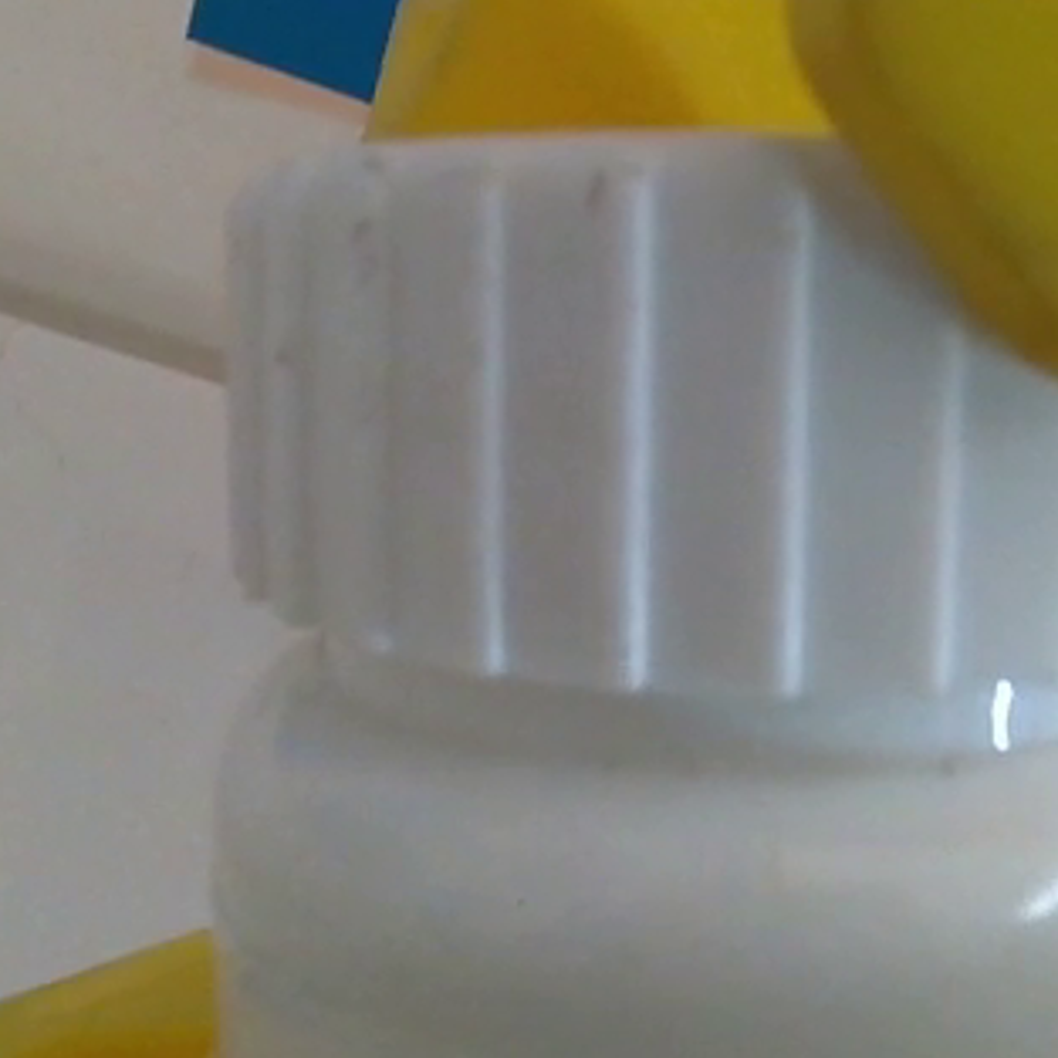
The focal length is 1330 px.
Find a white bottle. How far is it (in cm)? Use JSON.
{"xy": [748, 812], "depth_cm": 5.6}
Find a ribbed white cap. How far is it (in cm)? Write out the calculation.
Location: (613, 410)
Endpoints: (743, 690), (763, 139)
Size in pixels = √((763 − 743)² + (690 − 139)²) = 551 px
Physical size ≈ 2.3 cm
Distance from the camera = focal length × physical size ÷ size in pixels = 1330 × 2.3 ÷ 551 = 5.6 cm
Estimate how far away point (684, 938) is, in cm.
5.4
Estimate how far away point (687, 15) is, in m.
0.078
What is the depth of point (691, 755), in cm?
5.7
